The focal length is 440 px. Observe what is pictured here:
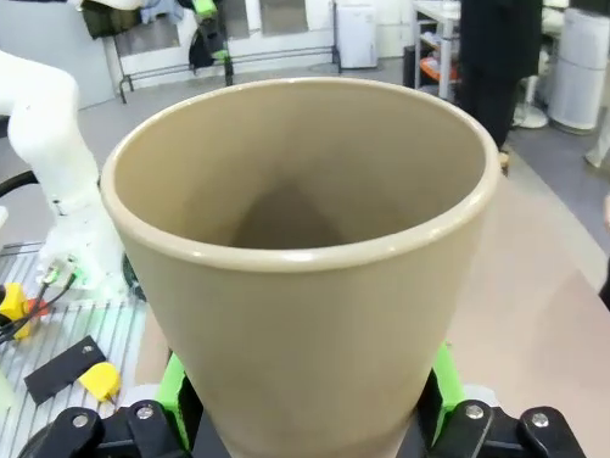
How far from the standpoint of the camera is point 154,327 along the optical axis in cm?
51.9

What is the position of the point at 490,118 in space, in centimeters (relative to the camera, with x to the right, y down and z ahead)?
(101.6, -60.4, 222.4)

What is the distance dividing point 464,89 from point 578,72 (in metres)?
1.032

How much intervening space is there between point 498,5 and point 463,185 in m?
2.103

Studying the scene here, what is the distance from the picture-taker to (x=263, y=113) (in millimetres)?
122

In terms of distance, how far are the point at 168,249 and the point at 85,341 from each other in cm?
72.3

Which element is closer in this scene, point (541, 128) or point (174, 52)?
point (541, 128)

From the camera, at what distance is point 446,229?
0.216 feet

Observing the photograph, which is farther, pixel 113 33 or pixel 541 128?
pixel 113 33

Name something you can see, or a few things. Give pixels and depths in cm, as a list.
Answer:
- held cup (301, 286): 6.2 cm

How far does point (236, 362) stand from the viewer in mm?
79

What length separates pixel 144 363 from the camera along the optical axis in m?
0.476

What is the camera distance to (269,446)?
0.103m

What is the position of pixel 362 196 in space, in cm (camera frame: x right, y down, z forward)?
(1.7, -1.0, 13.0)

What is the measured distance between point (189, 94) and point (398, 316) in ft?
13.134

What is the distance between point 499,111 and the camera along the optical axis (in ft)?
7.189

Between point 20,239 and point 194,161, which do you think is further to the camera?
point 20,239

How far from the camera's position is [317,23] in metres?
3.795
